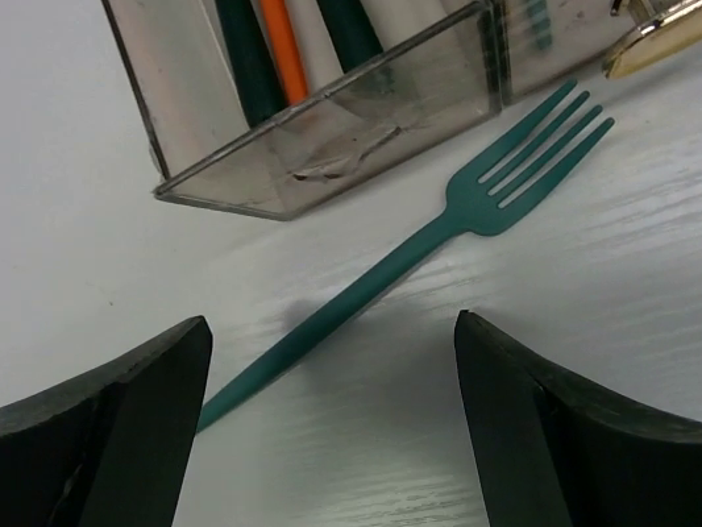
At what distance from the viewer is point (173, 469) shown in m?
0.119

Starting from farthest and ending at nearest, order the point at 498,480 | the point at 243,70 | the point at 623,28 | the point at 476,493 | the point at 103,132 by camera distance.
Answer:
the point at 103,132
the point at 243,70
the point at 476,493
the point at 623,28
the point at 498,480

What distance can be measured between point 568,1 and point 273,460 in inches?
6.09

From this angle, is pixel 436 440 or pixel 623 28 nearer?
pixel 623 28

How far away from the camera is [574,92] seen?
0.484ft

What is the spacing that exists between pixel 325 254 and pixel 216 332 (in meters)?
0.049

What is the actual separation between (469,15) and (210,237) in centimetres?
12.0

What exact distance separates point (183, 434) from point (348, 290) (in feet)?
0.216

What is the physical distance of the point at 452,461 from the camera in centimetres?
15.5

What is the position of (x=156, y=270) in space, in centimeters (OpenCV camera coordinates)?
(-7.2, 0.3, 19.2)

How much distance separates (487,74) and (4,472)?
0.121m

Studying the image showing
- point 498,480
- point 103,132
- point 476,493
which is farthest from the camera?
point 103,132

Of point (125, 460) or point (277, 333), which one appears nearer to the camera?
point (125, 460)

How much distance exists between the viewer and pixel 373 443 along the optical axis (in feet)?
0.534

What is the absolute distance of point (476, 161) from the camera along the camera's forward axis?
0.155m

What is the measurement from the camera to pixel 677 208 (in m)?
0.139

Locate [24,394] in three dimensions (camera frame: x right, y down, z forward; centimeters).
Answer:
(-13.4, 5.4, 21.1)

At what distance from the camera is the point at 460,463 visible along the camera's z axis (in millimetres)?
154

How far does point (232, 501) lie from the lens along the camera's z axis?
17.8 cm

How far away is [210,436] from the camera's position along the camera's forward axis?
0.596 feet

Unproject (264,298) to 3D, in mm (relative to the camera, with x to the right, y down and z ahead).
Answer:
(-30, 12, 177)

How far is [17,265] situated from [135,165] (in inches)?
2.77

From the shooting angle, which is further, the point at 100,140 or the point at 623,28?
the point at 100,140
